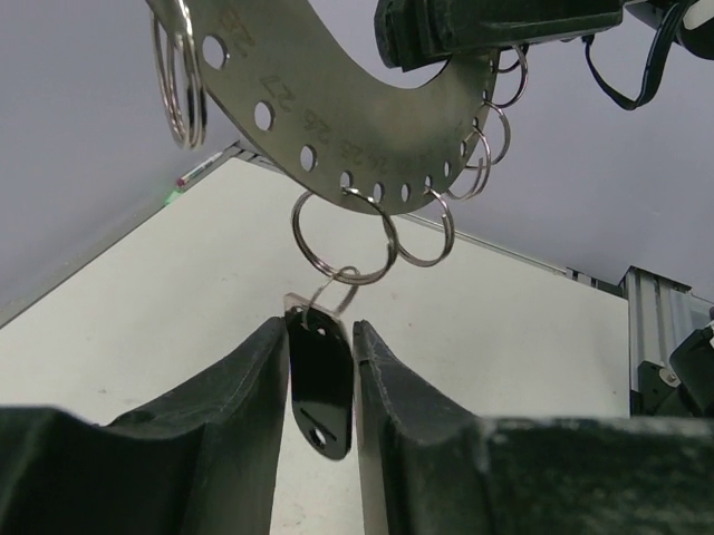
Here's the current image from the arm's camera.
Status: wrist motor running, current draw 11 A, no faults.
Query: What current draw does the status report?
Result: The reported current draw is 11 A.
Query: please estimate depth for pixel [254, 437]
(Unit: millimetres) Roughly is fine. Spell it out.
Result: eighty-seven millimetres
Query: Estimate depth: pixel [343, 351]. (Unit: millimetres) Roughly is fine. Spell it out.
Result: one hundred twenty-two millimetres
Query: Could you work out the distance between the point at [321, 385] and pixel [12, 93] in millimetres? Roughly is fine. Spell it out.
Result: five hundred forty-eight millimetres
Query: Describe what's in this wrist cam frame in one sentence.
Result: A dark gripper holds a black tag on a metal ring hanging from a curved metal plate with numbered holes and several other rings, above a white surface.
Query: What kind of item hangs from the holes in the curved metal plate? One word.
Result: Rings
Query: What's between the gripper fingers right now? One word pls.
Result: Tag
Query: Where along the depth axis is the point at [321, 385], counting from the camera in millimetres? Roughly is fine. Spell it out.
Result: one hundred twenty-eight millimetres
